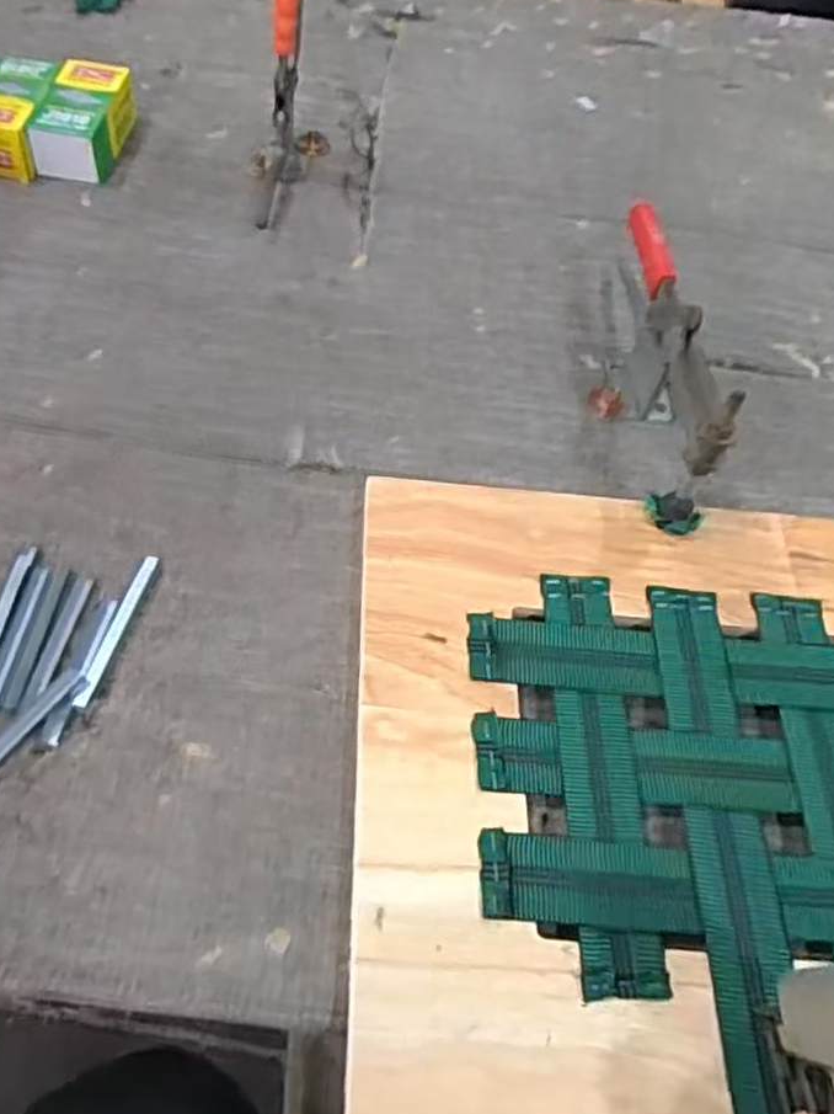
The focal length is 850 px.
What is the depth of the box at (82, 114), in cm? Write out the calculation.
Edges: (83, 59), (83, 185)
Physical span ≈ 11.9 cm
Span in pixels = 185 - 59 = 126 px
Distance from the camera = focal length * physical span / span in pixels = 850 * 11.9 / 126 = 80.3 cm
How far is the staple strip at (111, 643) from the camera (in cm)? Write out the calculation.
Edges: (154, 556), (77, 710)
Physical span ≈ 11.1 cm
Span in pixels = sqrt((154 - 77)^2 + (710 - 556)^2) = 172 px
Distance from the camera = focal length * physical span / span in pixels = 850 * 11.1 / 172 = 54.9 cm
